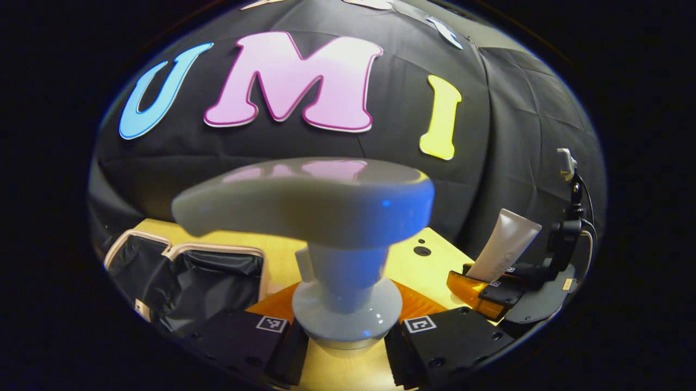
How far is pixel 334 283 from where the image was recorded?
6.7 cm

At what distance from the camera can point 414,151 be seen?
43.0 cm

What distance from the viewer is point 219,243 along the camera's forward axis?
0.343 meters

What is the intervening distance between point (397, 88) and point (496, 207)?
62.7cm

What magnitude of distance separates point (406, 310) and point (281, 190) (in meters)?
0.096

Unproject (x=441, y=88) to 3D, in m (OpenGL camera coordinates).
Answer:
(0.266, 0.373, -0.369)

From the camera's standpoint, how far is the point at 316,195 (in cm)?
4.4

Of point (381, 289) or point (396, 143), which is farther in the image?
point (396, 143)

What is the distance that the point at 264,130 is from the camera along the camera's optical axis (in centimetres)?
29.6

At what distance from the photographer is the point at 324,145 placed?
0.353 meters

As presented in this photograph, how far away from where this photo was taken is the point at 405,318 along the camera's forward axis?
0.069 meters

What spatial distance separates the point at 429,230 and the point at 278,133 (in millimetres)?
598

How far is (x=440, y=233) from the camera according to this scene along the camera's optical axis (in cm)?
63.8

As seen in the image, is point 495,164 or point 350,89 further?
point 495,164

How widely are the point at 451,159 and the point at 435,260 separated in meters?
0.352

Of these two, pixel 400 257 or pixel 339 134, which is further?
pixel 400 257

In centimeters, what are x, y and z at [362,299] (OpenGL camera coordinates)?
(0.5, -5.6, -7.3)
